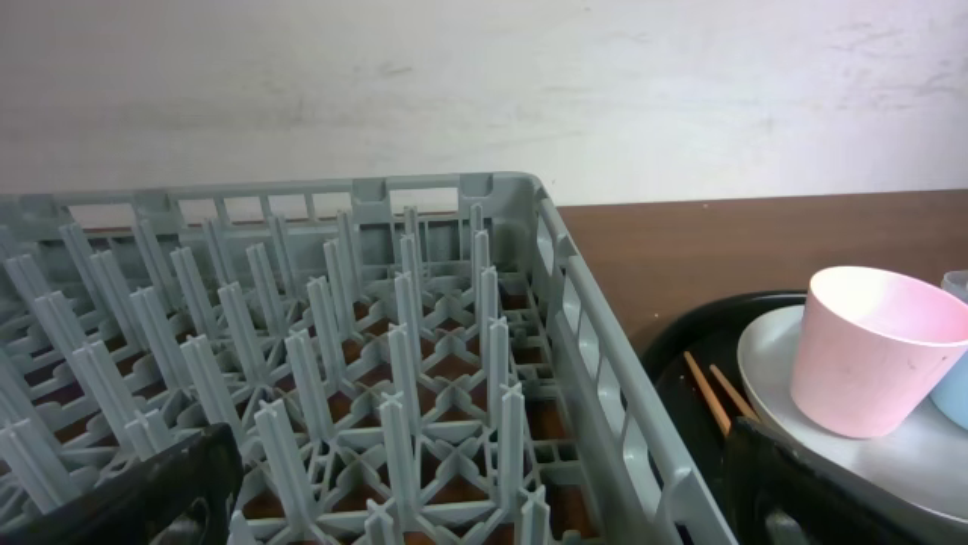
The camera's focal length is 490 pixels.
Horizontal alignment with the wooden chopstick at (717, 373) requires moving which way, left or right? Tell me briefly.
Answer: Right, I think.
For the pink cup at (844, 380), what's the left/right correction for the gripper? Tell me briefly.
Answer: 20.6 centimeters right.
in gripper-cam coordinates, is the plate at (912, 462) an up move or a down move? Tell me briefly.
Answer: Head down to aim at the plate at (912, 462).
Do we move right or left to line up with the plate at (912, 462)? Tell me briefly.
Answer: The plate at (912, 462)? right.
